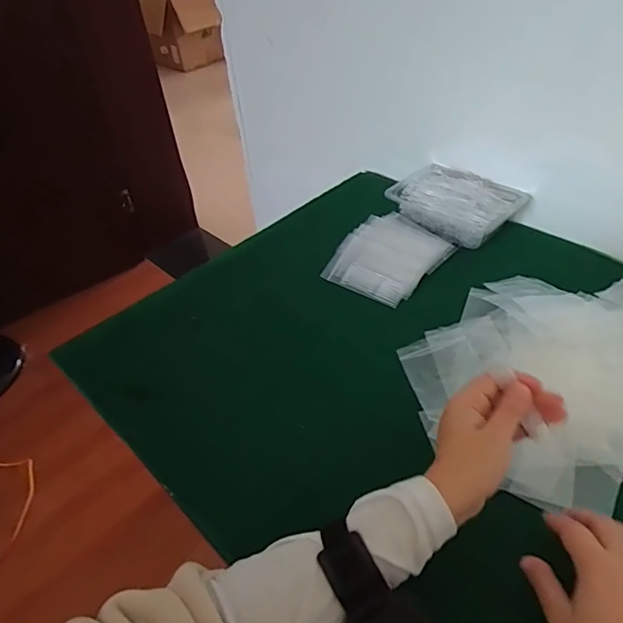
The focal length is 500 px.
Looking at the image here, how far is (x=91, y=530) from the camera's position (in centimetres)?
129.8

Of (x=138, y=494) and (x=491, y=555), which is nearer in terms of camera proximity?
(x=491, y=555)

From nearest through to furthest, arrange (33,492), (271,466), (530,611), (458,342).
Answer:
(530,611), (458,342), (271,466), (33,492)

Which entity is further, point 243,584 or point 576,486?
point 576,486

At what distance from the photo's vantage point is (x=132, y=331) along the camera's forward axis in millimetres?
640

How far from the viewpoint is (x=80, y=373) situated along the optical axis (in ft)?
1.99

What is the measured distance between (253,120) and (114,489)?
101.8 cm

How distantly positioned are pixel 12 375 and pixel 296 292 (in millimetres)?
1452

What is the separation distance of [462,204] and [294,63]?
41.4 centimetres

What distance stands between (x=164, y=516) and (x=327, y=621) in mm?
1128

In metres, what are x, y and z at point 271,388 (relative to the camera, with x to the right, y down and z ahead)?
(-0.058, 0.112, 0.723)

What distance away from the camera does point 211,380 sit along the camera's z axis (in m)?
0.65

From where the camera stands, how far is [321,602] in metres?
0.35

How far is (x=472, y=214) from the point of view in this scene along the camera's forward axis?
2.286ft

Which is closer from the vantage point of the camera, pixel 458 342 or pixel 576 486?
pixel 576 486

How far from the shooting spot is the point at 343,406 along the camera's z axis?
0.80 meters

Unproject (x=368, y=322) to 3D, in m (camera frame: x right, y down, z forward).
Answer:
(0.089, 0.017, 0.785)

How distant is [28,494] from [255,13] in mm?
1259

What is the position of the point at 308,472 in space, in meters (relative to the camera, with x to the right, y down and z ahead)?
(-0.005, 0.253, 0.786)

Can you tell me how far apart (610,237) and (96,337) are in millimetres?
805

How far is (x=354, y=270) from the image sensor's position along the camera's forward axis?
0.67 metres

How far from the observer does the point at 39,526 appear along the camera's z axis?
127.7 cm

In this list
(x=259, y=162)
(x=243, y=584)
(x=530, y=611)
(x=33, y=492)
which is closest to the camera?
(x=243, y=584)
